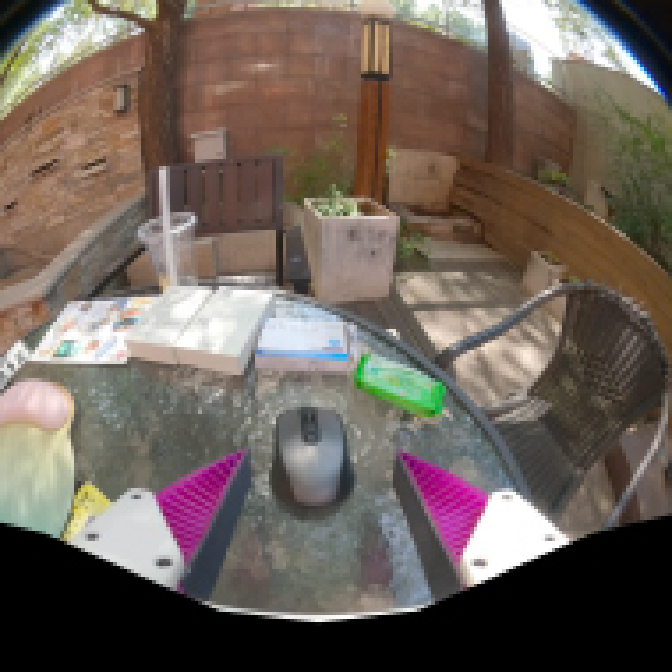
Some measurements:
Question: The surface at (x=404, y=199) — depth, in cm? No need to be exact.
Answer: 310 cm.

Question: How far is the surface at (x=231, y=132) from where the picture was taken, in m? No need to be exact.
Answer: 2.44 m, roughly.

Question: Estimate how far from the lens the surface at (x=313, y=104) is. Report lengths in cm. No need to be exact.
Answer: Estimated at 244 cm.

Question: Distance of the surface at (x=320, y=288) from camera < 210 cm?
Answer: Yes

